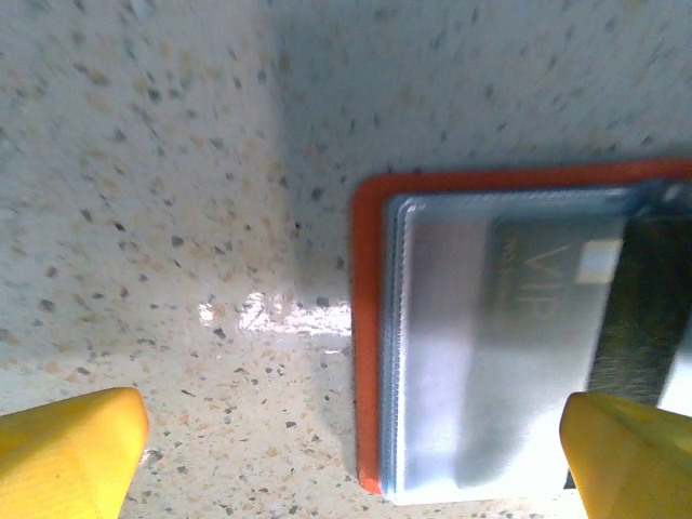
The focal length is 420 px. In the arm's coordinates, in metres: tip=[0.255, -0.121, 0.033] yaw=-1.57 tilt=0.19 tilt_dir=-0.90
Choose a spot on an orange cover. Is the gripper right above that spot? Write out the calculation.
Orange cover: at (373, 194)
Where the gripper would land: (338, 353)
Offset right in the picture ~ 0.008 m
Offset up in the picture ~ 0.044 m
Picture right, in the arm's axes = (cos(yaw), sin(yaw)) = (cos(-1.57), sin(-1.57)) = (0.001, -1.000)
Picture up, in the arm's axes = (-sin(yaw), cos(yaw)) = (1.000, 0.001)
Move = offset right * picture right + offset up * picture up = 0.008 * (0.001, -1.000) + 0.044 * (1.000, 0.001) = (0.044, -0.008) m
New position = tip + move = (0.255, -0.121) + (0.044, -0.008) = (0.299, -0.129) m
Length of the move = sqrt(0.044**2 + (-0.008)**2) = 0.045 m
Lined up (within 0.02 m)? 0.045 >= 0.02, so no
